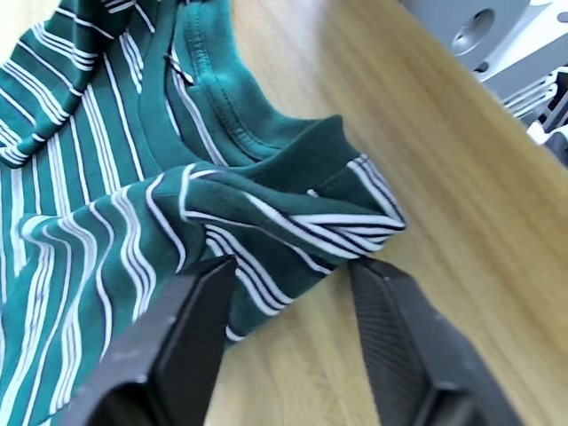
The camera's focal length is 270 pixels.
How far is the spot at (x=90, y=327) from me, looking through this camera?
From the lens, the spot at (x=90, y=327) is about 0.122 m away.
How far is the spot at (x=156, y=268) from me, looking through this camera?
From the lens, the spot at (x=156, y=268) is about 0.115 m away.
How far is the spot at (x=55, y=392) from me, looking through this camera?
From the lens, the spot at (x=55, y=392) is about 0.127 m away.
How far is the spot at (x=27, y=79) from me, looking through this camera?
From the lens, the spot at (x=27, y=79) is about 0.190 m away.
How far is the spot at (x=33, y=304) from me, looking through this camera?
From the lens, the spot at (x=33, y=304) is about 0.153 m away.
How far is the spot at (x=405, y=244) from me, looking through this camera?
From the lens, the spot at (x=405, y=244) is about 0.099 m away.
